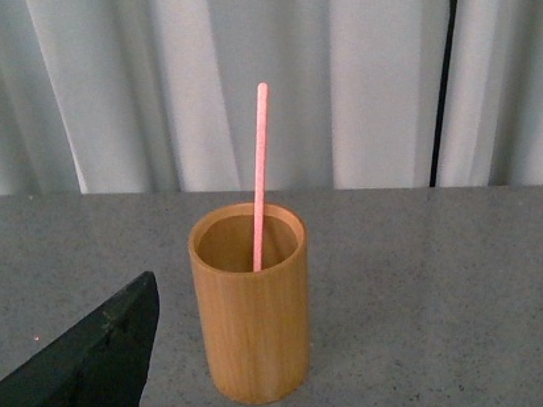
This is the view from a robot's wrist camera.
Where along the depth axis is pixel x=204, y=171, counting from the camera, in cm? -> 66.7 cm
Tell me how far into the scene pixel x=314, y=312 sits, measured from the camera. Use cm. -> 48.6 cm
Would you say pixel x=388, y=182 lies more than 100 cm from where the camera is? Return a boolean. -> false
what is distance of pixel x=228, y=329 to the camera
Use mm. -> 366 mm
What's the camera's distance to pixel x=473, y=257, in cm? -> 53.2 cm
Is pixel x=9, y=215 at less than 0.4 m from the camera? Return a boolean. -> false
